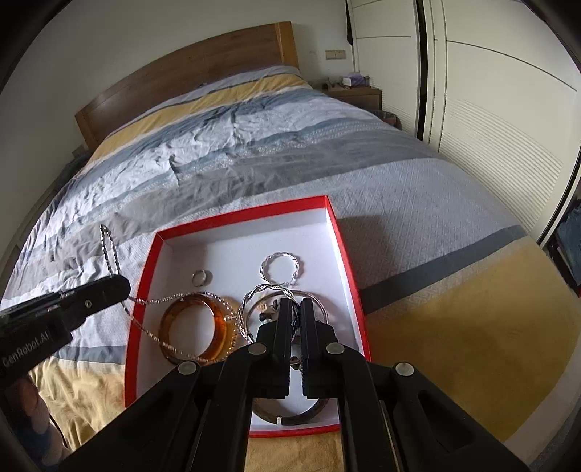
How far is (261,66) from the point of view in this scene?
1194mm

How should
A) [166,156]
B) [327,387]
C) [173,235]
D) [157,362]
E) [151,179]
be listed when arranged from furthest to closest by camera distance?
[166,156] > [151,179] > [173,235] > [157,362] > [327,387]

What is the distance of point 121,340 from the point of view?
184 millimetres

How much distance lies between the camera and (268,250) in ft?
0.767

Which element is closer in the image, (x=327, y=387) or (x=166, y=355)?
(x=327, y=387)

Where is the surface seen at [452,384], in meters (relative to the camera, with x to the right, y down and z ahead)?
(0.122, 0.107, 0.117)

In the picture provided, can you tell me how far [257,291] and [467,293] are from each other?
7.98 inches

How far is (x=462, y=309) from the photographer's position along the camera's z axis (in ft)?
0.502

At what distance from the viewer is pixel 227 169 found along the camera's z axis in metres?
0.383

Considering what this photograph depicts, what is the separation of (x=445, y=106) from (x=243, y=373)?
1.297 m

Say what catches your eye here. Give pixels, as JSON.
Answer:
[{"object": "twisted silver bangle", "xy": [267, 291]}, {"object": "shallow red cardboard box", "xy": [329, 218]}]

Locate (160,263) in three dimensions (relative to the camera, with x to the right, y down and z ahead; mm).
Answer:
(-158, 19, 227)

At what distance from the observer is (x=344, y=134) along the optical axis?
0.421 m

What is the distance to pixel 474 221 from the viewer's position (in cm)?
21.9

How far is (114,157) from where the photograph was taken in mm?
808

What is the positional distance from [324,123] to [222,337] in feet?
1.657

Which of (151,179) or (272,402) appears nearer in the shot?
(272,402)

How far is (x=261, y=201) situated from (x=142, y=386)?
261 mm
